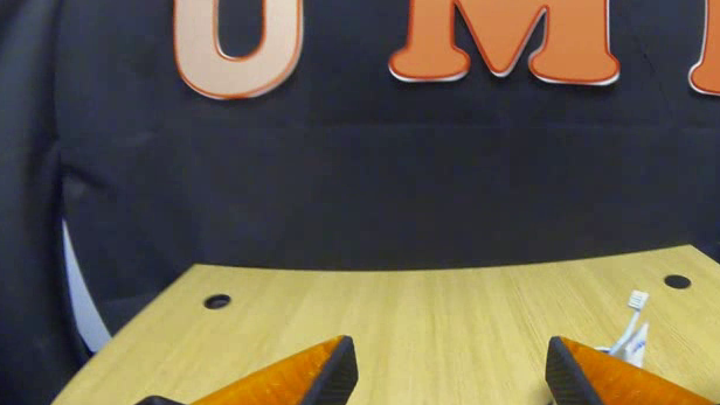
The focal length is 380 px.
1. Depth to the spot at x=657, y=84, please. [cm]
36.3 cm
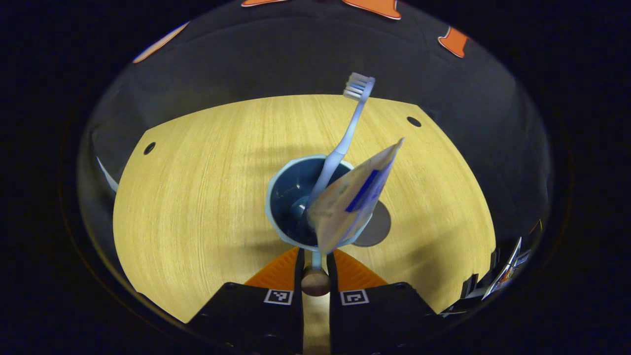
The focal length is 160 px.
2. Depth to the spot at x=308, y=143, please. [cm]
32.2 cm
